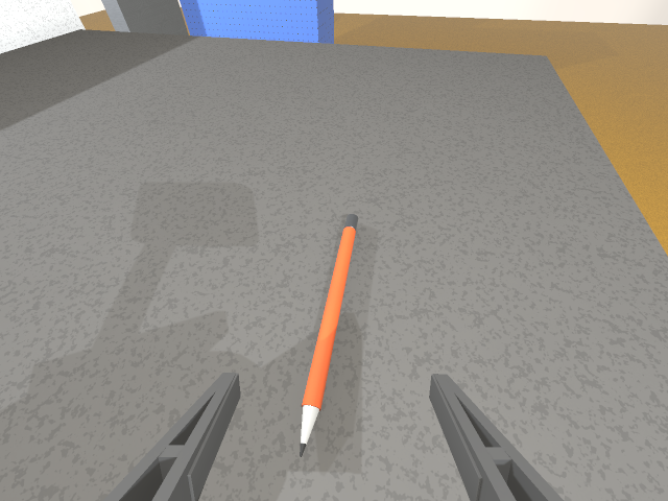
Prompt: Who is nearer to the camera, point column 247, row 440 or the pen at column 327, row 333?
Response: Point column 247, row 440 is closest.

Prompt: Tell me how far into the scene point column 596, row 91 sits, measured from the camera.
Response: Roughly 2.008 m from the viewpoint.

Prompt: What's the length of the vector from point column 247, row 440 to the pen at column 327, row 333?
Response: Looks like 0.058 m.

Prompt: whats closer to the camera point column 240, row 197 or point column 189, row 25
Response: Point column 240, row 197 is closest.

